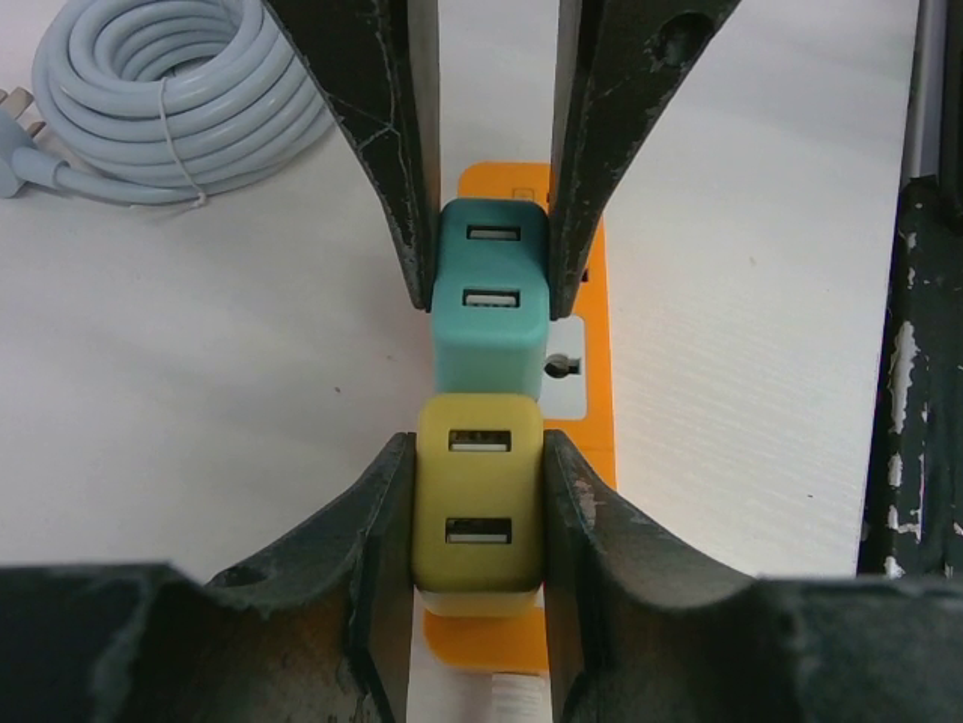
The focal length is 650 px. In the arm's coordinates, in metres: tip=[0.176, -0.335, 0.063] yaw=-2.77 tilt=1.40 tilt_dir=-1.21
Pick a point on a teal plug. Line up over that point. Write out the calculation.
Teal plug: at (489, 294)
Where the gripper would land: (482, 444)
Error right in the picture: about 0.001 m
Error up in the picture: about 0.025 m
Picture right, in the arm's axes = (cos(yaw), sin(yaw)) = (cos(-2.77), sin(-2.77)) = (-0.932, -0.363)
Picture up, in the arm's axes = (-sin(yaw), cos(yaw)) = (0.363, -0.932)
Move = error right * picture right + error up * picture up = 0.001 * (-0.932, -0.363) + 0.025 * (0.363, -0.932) = (0.008, -0.024) m
Goal = tip + move = (0.176, -0.335) + (0.008, -0.024) = (0.184, -0.359) m
Length of the move = sqrt(0.008^2 + (-0.024)^2) = 0.025 m
Lined up before the move (within 0.02 m)? 0.025 >= 0.02, so no
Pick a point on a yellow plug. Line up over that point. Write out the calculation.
Yellow plug: at (479, 512)
Where the gripper would land: (482, 444)
Error right in the picture: about -0.001 m
Error up in the picture: about -0.021 m
Picture right, in the arm's axes = (cos(yaw), sin(yaw)) = (cos(-2.77), sin(-2.77)) = (-0.932, -0.363)
Picture up, in the arm's axes = (-sin(yaw), cos(yaw)) = (0.363, -0.932)
Move = error right * picture right + error up * picture up = -0.001 * (-0.932, -0.363) + (-0.021) * (0.363, -0.932) = (-0.007, 0.020) m
Goal = tip + move = (0.176, -0.335) + (-0.007, 0.020) = (0.169, -0.315) m
Length of the move = sqrt((-0.007)^2 + 0.020^2) = 0.021 m
Lined up before the move (within 0.02 m)? 0.021 >= 0.02, so no
